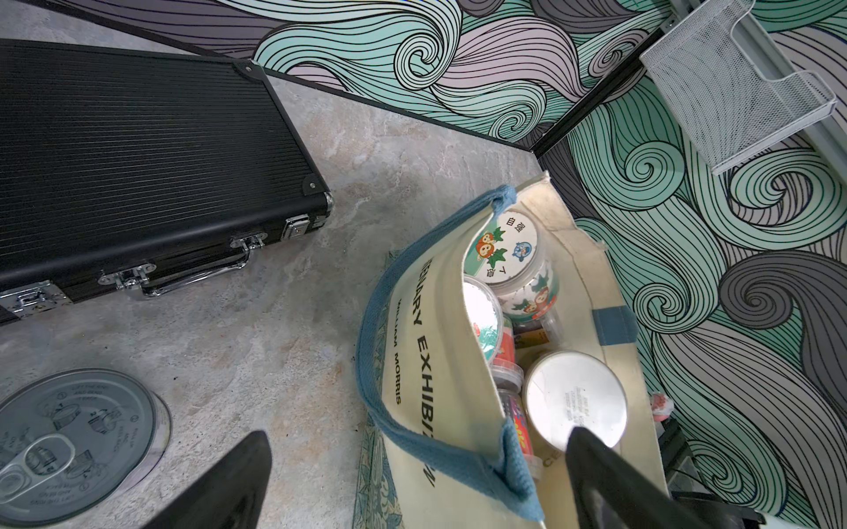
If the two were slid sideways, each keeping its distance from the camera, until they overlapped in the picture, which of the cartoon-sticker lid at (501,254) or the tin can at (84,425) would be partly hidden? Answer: the cartoon-sticker lid
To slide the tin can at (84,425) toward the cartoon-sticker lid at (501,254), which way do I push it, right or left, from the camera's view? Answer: right
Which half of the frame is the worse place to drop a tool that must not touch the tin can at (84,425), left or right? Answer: left
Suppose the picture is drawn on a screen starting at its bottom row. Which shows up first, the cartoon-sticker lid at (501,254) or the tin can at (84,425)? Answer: the tin can
